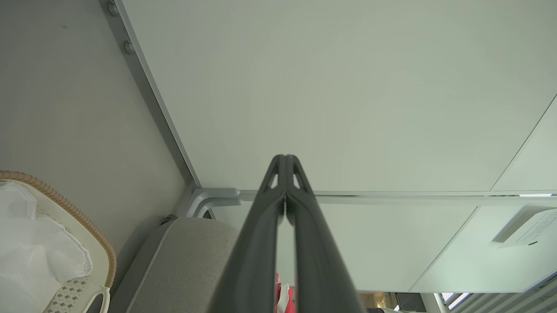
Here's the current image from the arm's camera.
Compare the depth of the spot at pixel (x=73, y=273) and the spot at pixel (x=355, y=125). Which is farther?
The spot at pixel (x=355, y=125).
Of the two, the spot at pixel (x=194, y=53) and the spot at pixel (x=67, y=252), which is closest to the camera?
The spot at pixel (x=67, y=252).
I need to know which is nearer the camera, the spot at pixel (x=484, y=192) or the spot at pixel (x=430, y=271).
The spot at pixel (x=484, y=192).
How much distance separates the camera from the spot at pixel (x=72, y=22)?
18.3 inches.
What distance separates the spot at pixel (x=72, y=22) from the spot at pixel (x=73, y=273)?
22.4 inches.
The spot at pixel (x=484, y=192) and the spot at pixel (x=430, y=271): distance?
22.0 inches.
